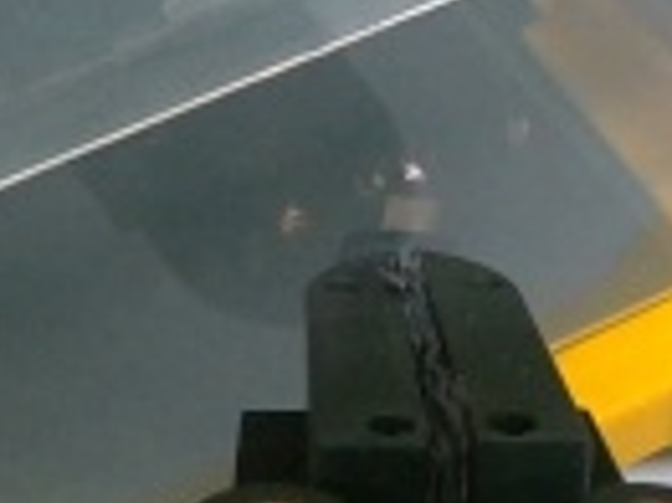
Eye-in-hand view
the surface at (530, 336) distance from viewpoint (centimetres) = 9
the surface at (500, 110) depth (from camera) (centimetres) = 10
3D dist the surface at (530, 336) to the surface at (300, 351) (centimetres) = 2
depth at the surface at (453, 84) (centimetres) = 9
the surface at (151, 366) / the surface at (659, 366) distance (centimetres) = 6
viewer distance to the surface at (659, 366) (centimetres) = 13
